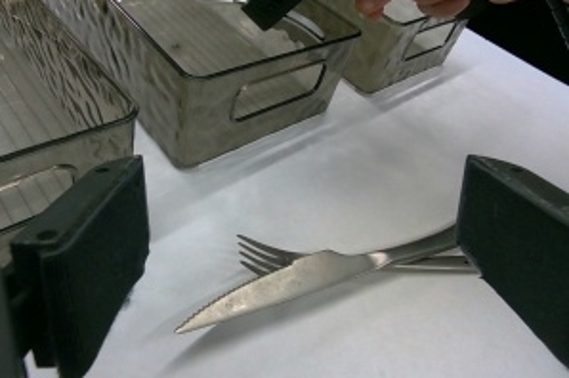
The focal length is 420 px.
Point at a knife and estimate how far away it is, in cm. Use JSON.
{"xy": [325, 268], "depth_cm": 22.9}
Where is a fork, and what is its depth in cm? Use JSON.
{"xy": [266, 258], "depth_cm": 23.9}
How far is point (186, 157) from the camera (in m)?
0.27
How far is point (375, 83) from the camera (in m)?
0.38
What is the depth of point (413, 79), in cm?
43.3
